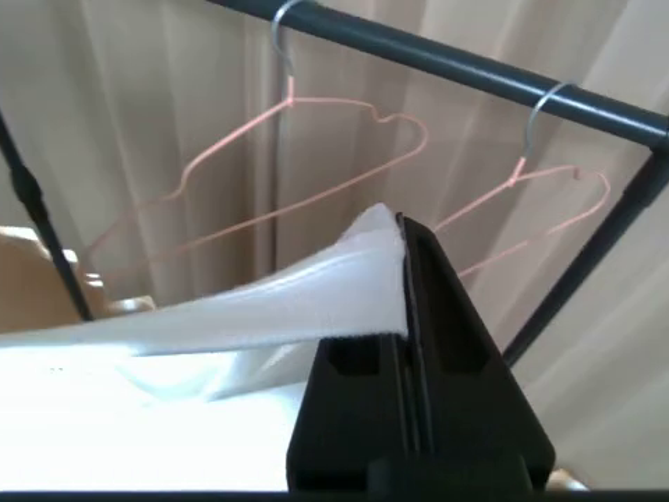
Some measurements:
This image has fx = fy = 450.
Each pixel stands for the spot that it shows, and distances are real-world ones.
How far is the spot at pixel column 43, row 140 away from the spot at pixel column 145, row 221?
about 29.5 cm
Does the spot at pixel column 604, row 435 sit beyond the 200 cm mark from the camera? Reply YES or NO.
NO
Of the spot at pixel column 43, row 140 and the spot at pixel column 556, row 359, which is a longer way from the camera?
the spot at pixel column 43, row 140
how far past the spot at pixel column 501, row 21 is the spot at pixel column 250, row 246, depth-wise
about 44.9 cm
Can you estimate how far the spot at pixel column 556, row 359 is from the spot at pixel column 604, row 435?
about 30.8 cm
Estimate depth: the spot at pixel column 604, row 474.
about 118.0 cm
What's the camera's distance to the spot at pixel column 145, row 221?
about 114.5 cm
